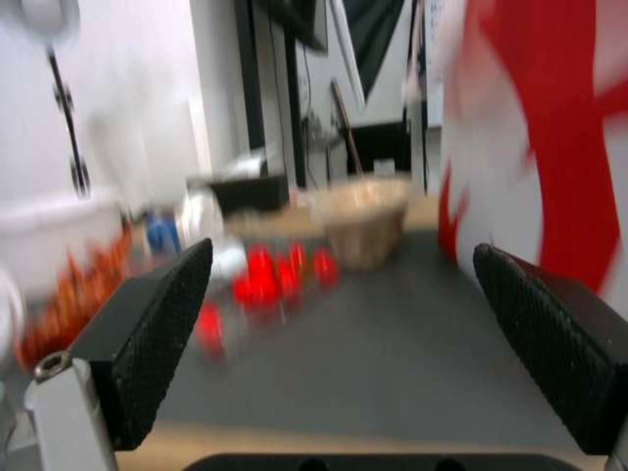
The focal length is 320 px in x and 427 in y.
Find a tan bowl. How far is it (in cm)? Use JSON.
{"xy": [360, 213], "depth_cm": 39.2}
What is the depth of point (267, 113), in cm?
109.5
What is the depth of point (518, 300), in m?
0.10
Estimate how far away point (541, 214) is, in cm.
22.3
